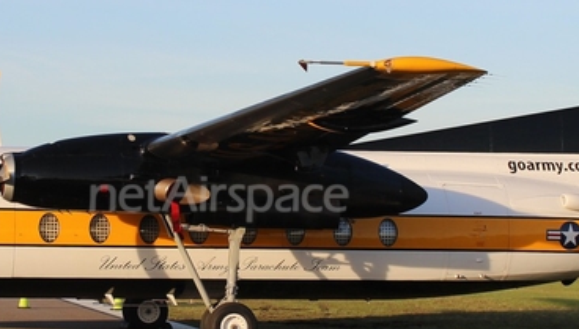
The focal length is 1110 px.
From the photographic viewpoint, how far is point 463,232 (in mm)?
20702

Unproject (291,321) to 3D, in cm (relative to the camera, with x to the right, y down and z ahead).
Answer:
(5, 356, 2511)

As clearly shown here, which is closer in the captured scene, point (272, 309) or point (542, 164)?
point (542, 164)

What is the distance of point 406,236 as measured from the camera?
67.2 ft

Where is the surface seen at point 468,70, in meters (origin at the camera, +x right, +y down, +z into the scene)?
(2.07, -1.10, 13.18)

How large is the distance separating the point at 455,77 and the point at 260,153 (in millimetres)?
4971

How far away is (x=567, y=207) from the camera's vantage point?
21156 millimetres

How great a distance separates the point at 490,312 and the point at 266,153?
13.9m

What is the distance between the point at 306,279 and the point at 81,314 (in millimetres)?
8590

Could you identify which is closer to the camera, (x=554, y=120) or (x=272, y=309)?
(x=554, y=120)

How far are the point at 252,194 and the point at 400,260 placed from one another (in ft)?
11.3

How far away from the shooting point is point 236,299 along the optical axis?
63.6ft

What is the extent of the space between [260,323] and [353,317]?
311 centimetres

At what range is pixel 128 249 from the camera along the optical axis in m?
19.4

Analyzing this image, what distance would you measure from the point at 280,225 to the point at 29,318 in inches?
322

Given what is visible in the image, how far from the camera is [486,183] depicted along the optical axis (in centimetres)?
2123

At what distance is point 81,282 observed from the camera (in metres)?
19.3

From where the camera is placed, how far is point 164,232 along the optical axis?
1953 centimetres

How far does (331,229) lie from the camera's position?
19.9m

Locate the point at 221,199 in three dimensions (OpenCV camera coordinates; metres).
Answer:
(-1.14, 0.58, 18.41)
